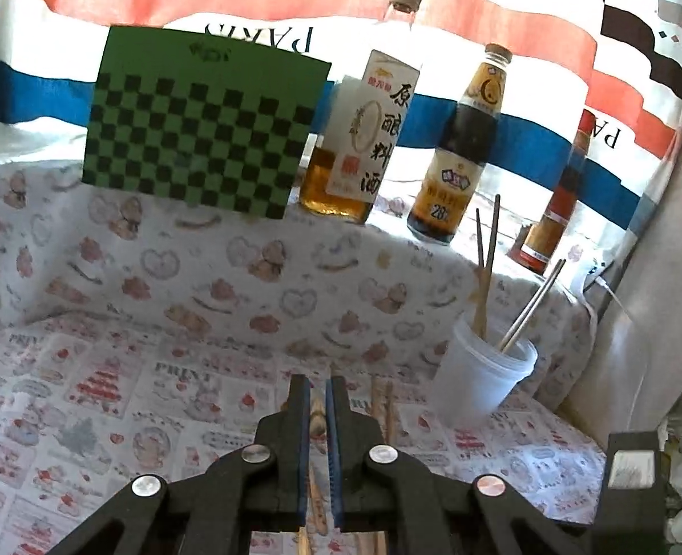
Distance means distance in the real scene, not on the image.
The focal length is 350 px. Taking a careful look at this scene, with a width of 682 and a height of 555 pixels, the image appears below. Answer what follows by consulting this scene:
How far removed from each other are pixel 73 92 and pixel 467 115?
400 millimetres

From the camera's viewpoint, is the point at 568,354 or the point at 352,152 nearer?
the point at 352,152

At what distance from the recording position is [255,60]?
0.685 feet

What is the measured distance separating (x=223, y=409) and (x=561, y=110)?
0.449m

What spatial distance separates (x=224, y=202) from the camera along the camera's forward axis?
258 mm

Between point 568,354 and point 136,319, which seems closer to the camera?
point 136,319

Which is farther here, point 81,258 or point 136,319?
point 136,319

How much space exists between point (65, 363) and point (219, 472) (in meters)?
0.262

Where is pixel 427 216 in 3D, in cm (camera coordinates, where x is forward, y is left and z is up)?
(37.6, -9.6, 6.8)

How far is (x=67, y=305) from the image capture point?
0.890 feet

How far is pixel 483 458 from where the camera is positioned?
0.302 meters

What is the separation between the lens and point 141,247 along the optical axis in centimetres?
26.7

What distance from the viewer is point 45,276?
0.249 m

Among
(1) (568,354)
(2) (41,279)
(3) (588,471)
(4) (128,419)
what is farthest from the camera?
(1) (568,354)

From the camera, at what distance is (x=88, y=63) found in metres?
0.221

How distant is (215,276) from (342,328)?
140mm

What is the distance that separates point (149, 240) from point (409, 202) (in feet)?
1.020

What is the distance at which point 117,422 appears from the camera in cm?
20.3

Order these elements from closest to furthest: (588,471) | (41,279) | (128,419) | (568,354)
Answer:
(128,419), (41,279), (588,471), (568,354)

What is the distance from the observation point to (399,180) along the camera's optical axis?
39.0 centimetres

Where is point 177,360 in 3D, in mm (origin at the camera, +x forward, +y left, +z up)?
(289, 149, -76)

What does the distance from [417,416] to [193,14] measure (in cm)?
47.0

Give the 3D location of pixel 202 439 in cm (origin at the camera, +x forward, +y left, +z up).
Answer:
(22.6, 10.1, -12.0)
